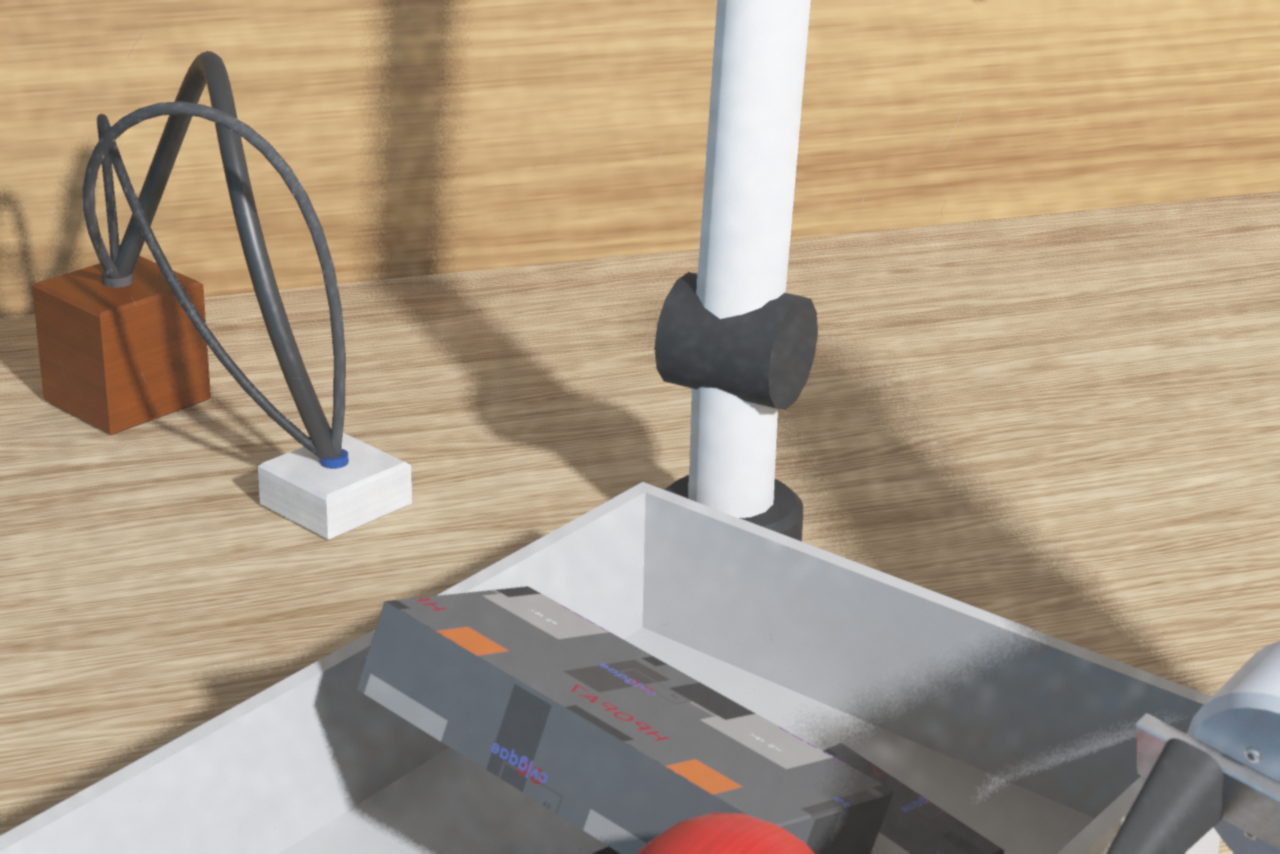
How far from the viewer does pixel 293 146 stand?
1.438 meters

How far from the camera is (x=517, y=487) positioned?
123.0 centimetres

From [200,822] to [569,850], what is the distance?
15.0 centimetres

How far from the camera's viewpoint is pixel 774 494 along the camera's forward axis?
1.152 m

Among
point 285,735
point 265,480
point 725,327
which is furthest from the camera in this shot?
point 265,480

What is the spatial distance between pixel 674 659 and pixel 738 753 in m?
0.232

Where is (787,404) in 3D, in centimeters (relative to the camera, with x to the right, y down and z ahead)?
(7.1, -1.1, 110.5)

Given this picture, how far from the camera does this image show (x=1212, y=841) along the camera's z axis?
926 millimetres

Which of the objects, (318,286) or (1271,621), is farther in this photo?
(318,286)

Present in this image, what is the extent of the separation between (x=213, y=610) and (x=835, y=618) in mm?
305

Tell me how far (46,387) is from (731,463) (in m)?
0.429

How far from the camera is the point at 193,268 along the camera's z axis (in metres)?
1.451

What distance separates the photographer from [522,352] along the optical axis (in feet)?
4.567

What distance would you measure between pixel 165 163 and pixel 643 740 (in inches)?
22.34

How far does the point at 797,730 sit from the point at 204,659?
27.7cm

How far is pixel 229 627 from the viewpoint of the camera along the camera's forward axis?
1093 mm

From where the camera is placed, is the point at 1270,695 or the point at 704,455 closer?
the point at 1270,695

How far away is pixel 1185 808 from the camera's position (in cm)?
64.9

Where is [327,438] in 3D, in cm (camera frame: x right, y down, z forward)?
(-16.0, 0.6, 118.3)

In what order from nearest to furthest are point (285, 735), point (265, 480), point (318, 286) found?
1. point (285, 735)
2. point (265, 480)
3. point (318, 286)

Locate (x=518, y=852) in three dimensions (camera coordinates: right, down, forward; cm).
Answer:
(-4.9, 17.2, 93.2)

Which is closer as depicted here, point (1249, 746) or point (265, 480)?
point (1249, 746)

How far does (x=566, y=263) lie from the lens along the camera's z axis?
1526 millimetres
